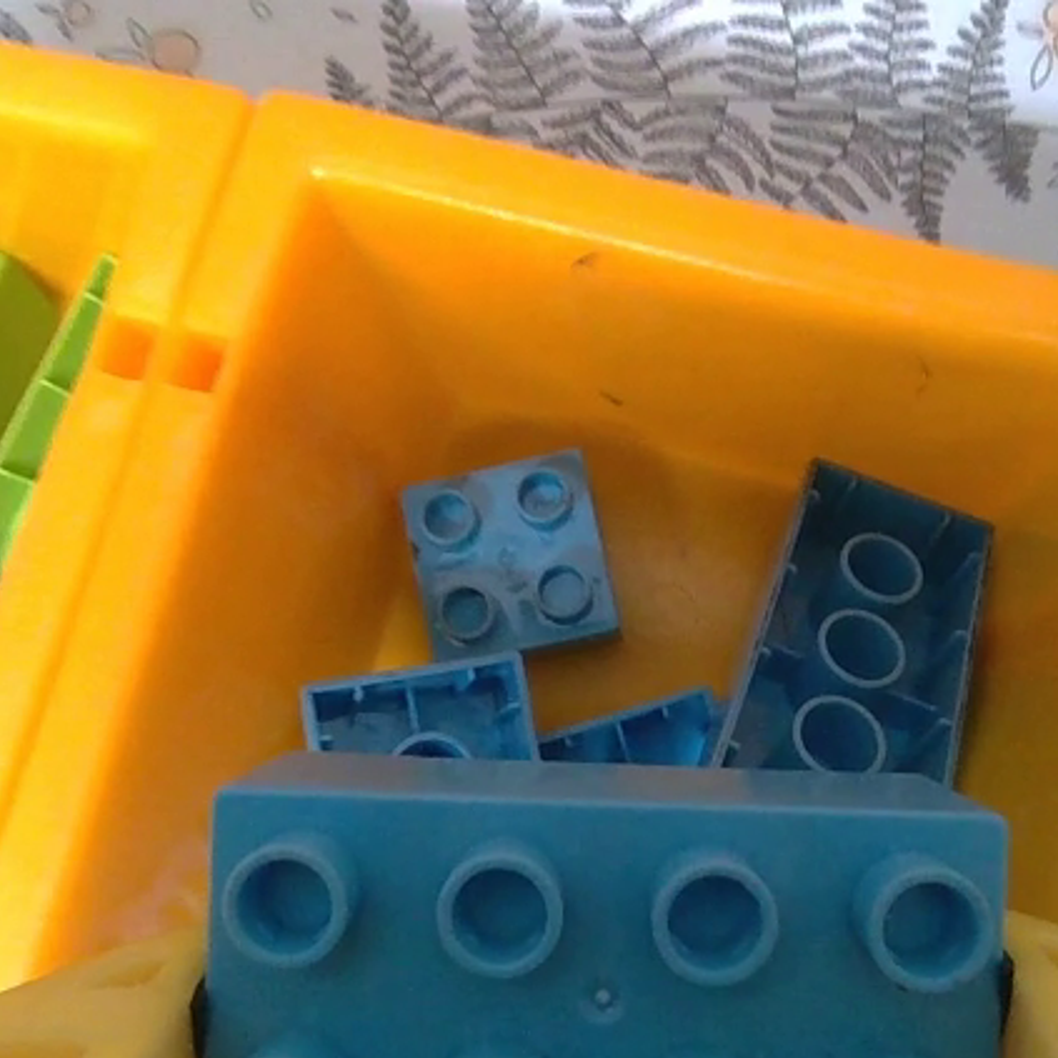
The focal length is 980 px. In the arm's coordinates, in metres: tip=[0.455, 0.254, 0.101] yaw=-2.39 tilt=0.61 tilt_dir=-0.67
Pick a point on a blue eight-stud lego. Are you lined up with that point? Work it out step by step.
Blue eight-stud lego: at (604, 961)
Where the gripper would land, going straight down: (592, 971)
Offset right in the picture ≈ 0.003 m
Offset up in the picture ≈ 0.005 m
Picture right, in the arm's axes = (cos(yaw), sin(yaw)) = (cos(-2.39), sin(-2.39)) = (-0.731, -0.683)
Picture up, in the arm's axes = (-sin(yaw), cos(yaw)) = (0.683, -0.731)
Move = offset right × picture right + offset up × picture up = 0.003 × (-0.731, -0.683) + 0.005 × (0.683, -0.731) = (0.001, -0.006) m
Goal = tip + move = (0.455, 0.254) + (0.001, -0.006) = (0.456, 0.248) m
Distance to move = √(0.001² + (-0.006)²) = 0.006 m
Lined up (within 0.02 m)? 0.006 < 0.02, so yes
